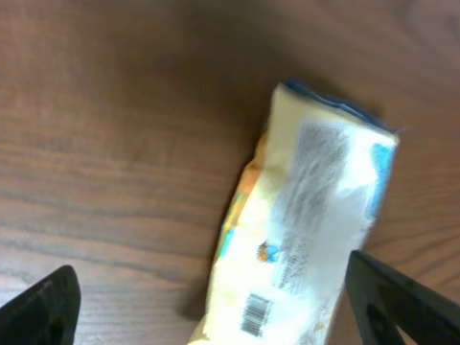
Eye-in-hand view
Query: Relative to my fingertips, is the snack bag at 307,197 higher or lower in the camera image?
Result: higher
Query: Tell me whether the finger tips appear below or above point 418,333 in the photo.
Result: above
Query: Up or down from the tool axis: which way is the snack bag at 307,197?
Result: down
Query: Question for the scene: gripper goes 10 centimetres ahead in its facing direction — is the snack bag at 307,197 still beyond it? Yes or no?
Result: yes
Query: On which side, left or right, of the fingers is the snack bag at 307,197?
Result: right
